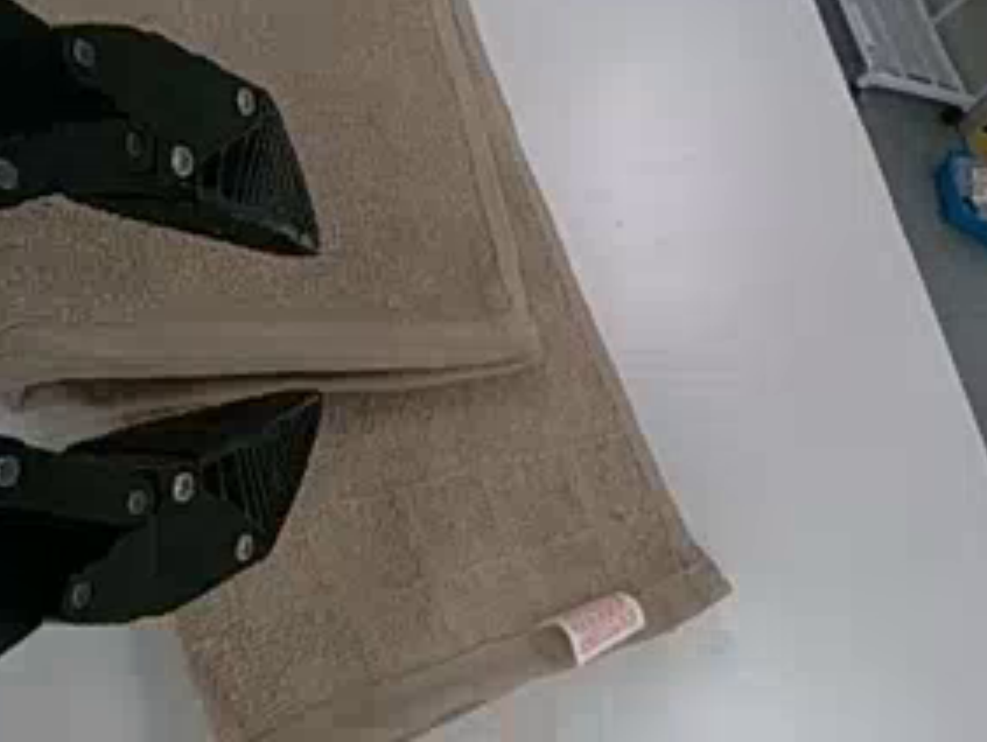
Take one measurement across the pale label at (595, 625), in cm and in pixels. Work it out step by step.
True size ~ 2.4 cm
Edges: (569, 641), (636, 603)
Size in pixels = sqrt((636 - 569)**2 + (641 - 603)**2) = 77 px
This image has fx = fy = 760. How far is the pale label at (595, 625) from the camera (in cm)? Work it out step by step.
Distance from the camera = focal length * true size / size in pixels = 760 * 2.4 / 77 = 23.7 cm
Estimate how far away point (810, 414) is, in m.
0.343
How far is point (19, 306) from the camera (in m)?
0.221
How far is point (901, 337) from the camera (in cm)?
39.3
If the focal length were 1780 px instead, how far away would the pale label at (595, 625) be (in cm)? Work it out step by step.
Distance from the camera = focal length * true size / size in pixels = 1780 * 2.4 / 77 = 55.5 cm
